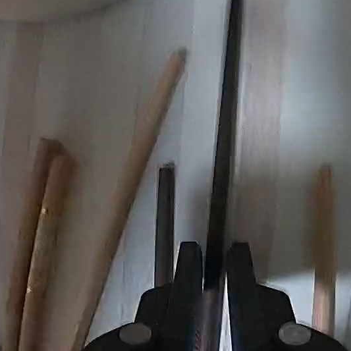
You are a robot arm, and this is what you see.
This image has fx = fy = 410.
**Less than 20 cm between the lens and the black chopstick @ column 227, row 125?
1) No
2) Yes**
2

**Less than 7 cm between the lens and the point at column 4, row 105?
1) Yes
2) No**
2

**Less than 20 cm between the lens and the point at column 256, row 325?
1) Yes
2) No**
1

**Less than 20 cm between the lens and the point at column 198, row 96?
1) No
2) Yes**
2

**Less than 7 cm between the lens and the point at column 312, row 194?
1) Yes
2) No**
2

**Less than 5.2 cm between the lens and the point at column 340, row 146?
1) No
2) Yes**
1

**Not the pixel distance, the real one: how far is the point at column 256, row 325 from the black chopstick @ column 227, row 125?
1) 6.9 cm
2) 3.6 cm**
1

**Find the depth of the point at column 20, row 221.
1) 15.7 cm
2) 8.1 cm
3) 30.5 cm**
1

